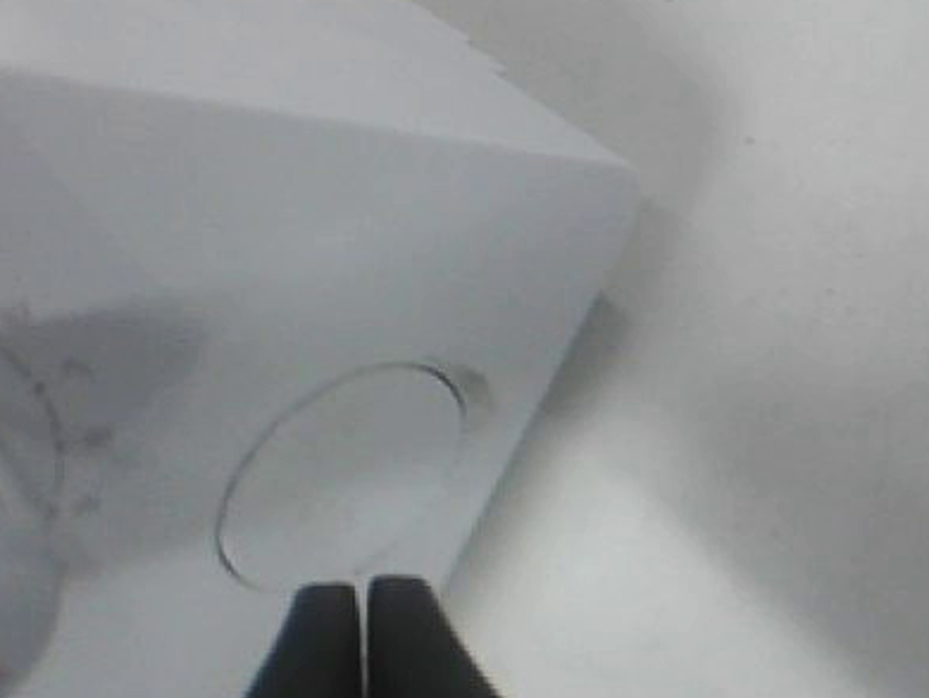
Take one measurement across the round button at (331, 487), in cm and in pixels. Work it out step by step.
True span ≈ 3.5 cm
Edges: (254, 586), (431, 362)
Apparent span = sqrt((431 - 254)^2 + (586 - 362)^2) = 285 px
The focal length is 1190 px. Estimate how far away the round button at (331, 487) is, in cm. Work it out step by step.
Depth = focal length * true span / apparent span = 1190 * 3.5 / 285 = 14.6 cm
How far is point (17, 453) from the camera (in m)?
0.113
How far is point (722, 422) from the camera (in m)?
0.155
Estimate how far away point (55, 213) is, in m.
0.101
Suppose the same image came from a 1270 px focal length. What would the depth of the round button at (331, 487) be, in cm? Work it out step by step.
Depth = focal length * true span / apparent span = 1270 * 3.5 / 285 = 15.6 cm
